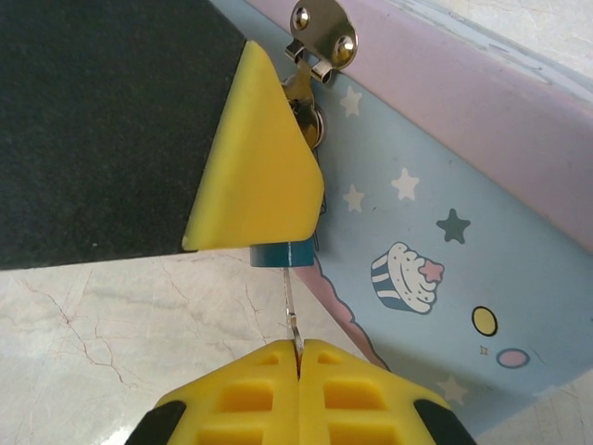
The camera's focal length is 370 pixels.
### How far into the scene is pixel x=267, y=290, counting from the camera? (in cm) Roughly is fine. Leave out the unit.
19

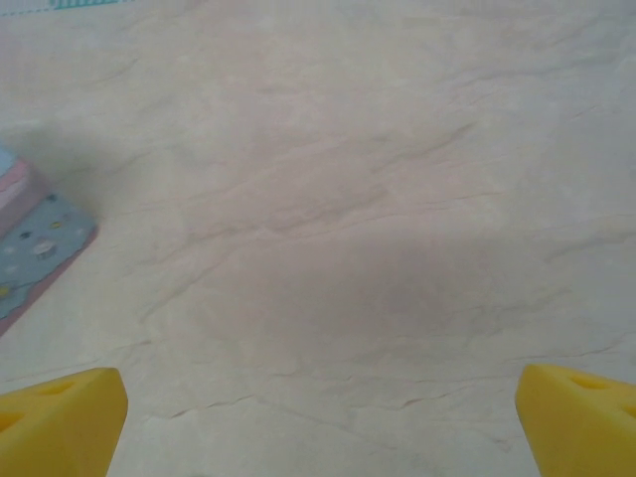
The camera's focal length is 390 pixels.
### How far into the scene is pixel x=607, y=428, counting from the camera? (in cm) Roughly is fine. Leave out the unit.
7

